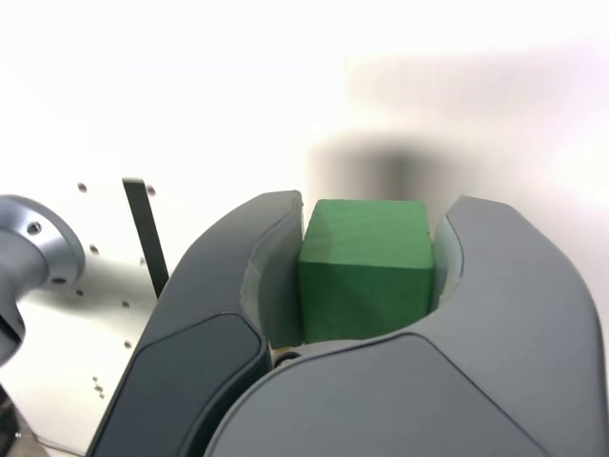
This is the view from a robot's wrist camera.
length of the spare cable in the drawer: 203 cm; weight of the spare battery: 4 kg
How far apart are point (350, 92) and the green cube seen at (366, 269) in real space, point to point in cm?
~17.3 cm
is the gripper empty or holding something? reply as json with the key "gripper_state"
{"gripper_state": "holding something"}
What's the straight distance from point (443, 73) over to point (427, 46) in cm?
Estimated: 2.0 cm.
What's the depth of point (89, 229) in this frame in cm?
About 34.3 cm from the camera.
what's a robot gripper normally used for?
it's used for grabbing, holding and moving objects.
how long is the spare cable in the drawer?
the spare cable is 203 cm long.
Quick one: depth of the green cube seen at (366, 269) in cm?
Depth: 10.3 cm.
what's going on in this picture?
a dark grey gripper is holding a green cube between its fingers above a blurry white surface.
